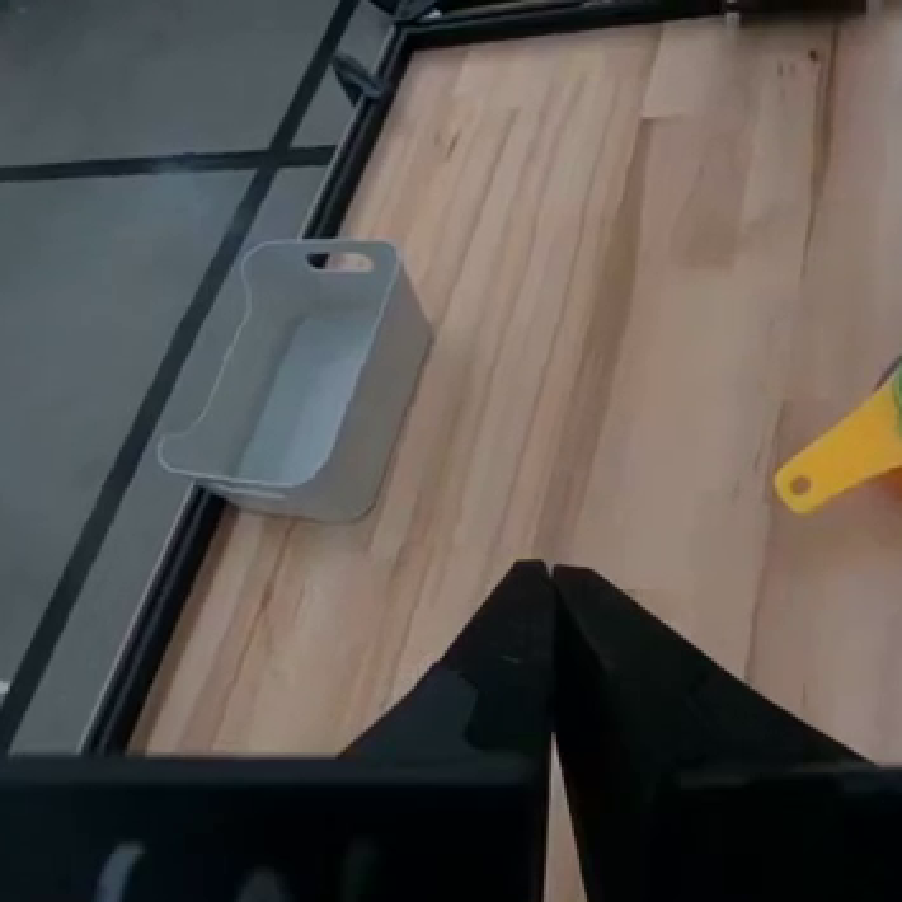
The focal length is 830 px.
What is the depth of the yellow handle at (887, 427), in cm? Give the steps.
Actual size ~ 4.1 cm
Edges: (875, 391), (901, 466)
Size in the image = sqrt((901 - 875)**2 + (466 - 391)**2) = 79 px
Distance from the camera = focal length * actual size / size in the image = 830 * 4.1 / 79 = 43.1 cm
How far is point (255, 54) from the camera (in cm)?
255.9
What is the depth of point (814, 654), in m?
0.44
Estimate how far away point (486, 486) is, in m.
0.56
